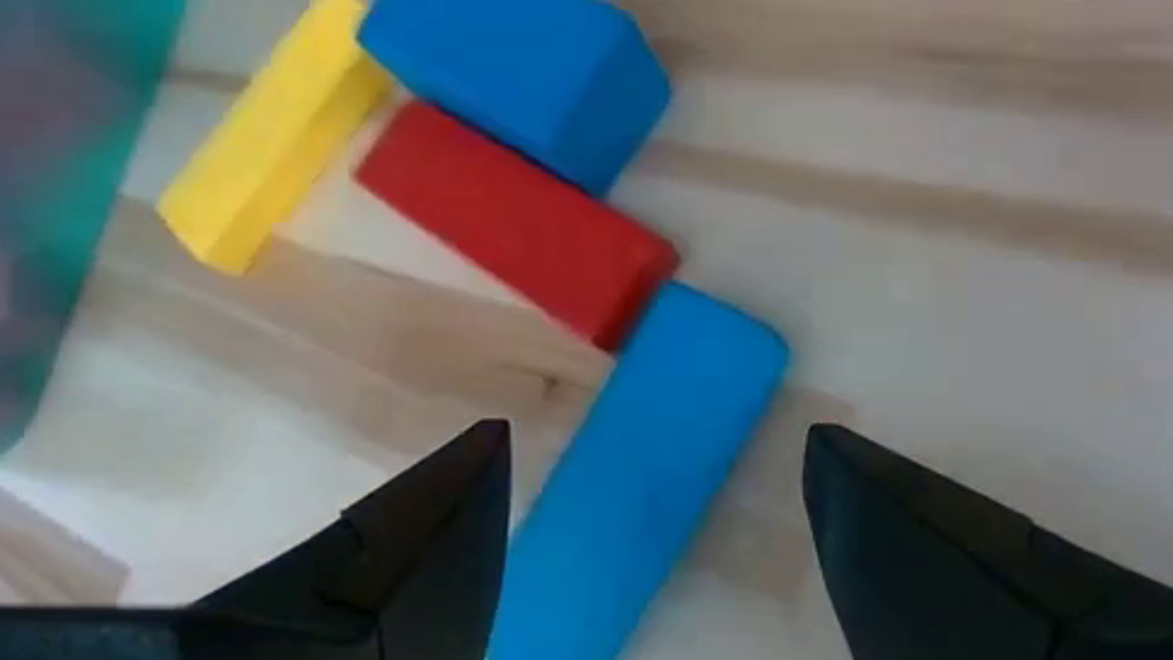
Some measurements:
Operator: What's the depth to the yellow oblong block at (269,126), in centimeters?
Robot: It's roughly 19.4 cm from the lens.
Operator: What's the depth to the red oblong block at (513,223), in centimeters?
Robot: It's roughly 15.8 cm from the lens.
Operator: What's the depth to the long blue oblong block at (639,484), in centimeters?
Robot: It's roughly 13.3 cm from the lens.
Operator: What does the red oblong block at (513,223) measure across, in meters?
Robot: Close to 0.024 m.
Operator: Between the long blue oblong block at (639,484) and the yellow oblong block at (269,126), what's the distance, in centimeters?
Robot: Roughly 13.1 cm in a straight line.
